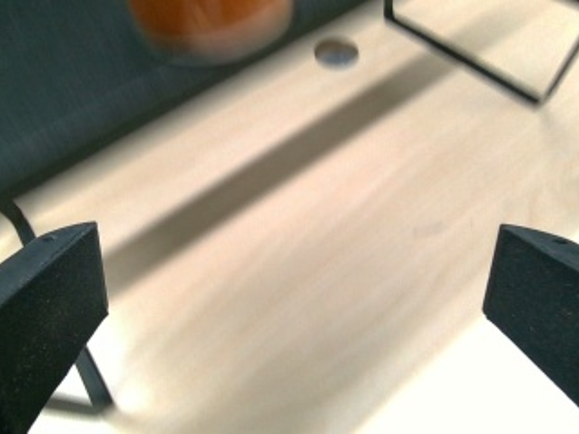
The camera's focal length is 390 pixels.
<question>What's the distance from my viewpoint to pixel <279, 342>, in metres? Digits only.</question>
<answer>0.332</answer>
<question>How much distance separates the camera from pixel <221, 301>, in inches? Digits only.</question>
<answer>13.9</answer>
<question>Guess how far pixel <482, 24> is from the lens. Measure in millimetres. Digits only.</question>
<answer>526</answer>
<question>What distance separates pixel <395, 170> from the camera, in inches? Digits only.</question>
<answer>16.5</answer>
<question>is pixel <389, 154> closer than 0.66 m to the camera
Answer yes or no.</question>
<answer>yes</answer>
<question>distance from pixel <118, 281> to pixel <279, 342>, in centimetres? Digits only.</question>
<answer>16.6</answer>
